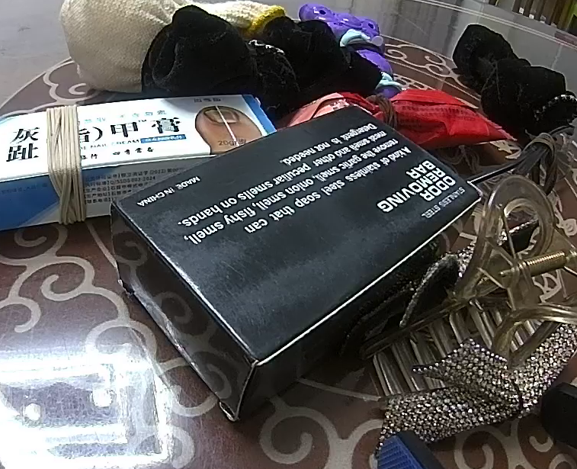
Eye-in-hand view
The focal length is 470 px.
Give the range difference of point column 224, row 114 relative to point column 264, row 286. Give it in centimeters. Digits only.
6.0

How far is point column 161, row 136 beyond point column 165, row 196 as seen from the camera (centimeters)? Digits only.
3.2

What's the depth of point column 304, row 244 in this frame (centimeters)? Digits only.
11.2

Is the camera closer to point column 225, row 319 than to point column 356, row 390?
Yes.

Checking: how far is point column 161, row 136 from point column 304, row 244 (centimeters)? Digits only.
6.6

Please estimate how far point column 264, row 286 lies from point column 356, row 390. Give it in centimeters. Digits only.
4.5

